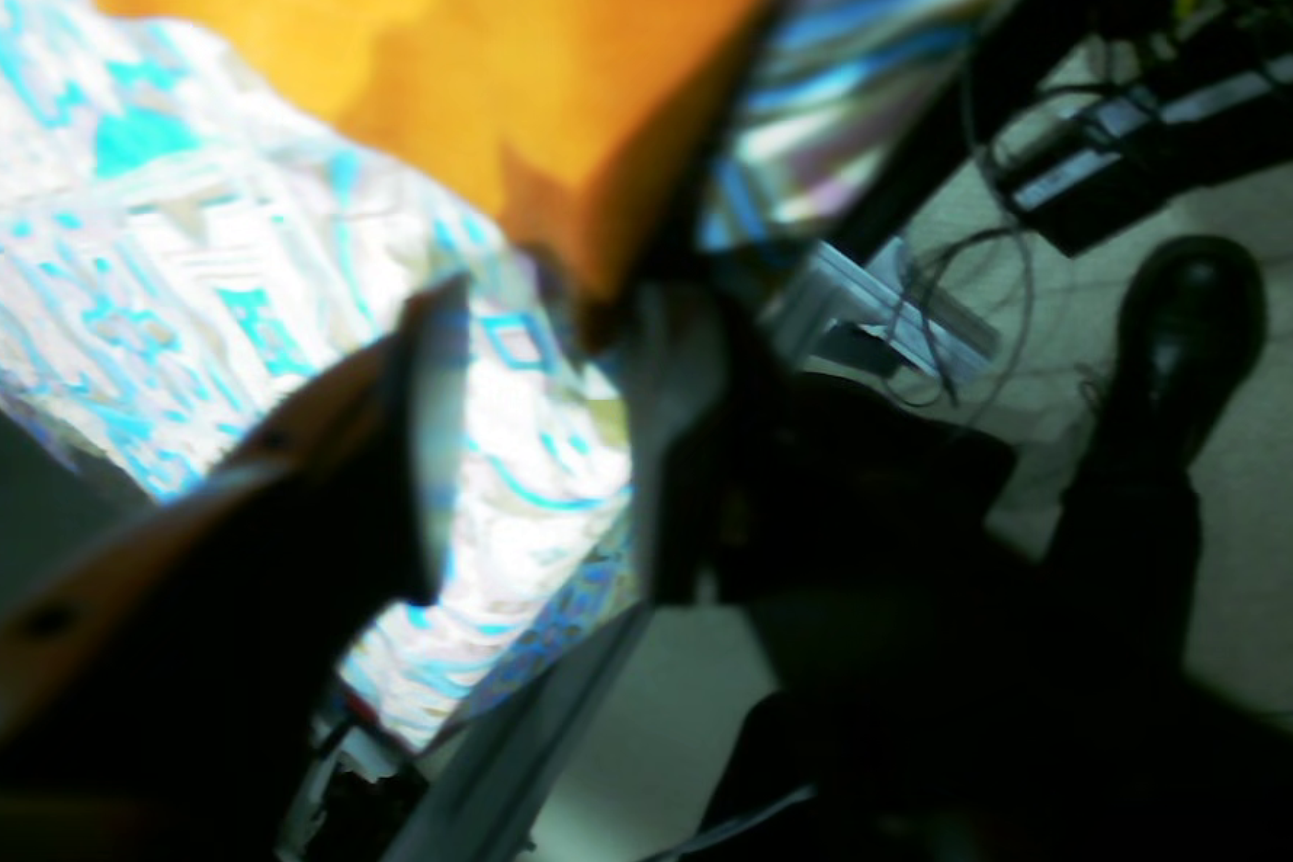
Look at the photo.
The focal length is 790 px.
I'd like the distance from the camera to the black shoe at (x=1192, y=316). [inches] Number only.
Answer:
28.2
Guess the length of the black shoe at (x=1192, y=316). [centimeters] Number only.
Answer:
21.9
